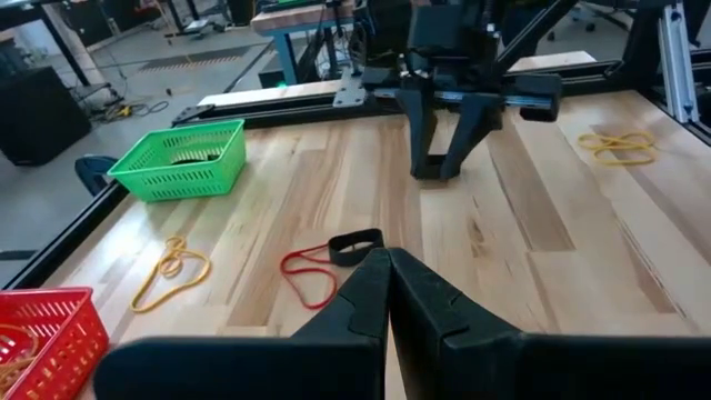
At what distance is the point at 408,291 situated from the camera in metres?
0.078

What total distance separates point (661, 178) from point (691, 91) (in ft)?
0.539

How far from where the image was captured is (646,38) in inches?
18.69

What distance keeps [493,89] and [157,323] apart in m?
0.363

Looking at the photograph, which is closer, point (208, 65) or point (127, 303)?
point (127, 303)

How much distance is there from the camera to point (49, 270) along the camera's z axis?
396 mm

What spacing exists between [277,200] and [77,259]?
0.237 m

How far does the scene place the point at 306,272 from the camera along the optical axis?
34.1 centimetres

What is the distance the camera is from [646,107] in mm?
473

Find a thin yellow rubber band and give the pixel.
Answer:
[170,270]

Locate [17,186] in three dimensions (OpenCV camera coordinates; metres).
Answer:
(-2.483, -0.123, 2.599)

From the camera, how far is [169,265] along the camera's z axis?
1.242 feet

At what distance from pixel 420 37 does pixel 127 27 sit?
6155mm

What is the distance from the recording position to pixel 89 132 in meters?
3.201

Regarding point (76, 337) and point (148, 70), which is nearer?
point (76, 337)

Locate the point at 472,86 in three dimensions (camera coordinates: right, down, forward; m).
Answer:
(0.102, -0.103, 0.318)

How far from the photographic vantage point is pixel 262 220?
414 millimetres

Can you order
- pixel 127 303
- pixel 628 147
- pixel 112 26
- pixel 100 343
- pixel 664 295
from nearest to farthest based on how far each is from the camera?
pixel 664 295 → pixel 100 343 → pixel 127 303 → pixel 628 147 → pixel 112 26
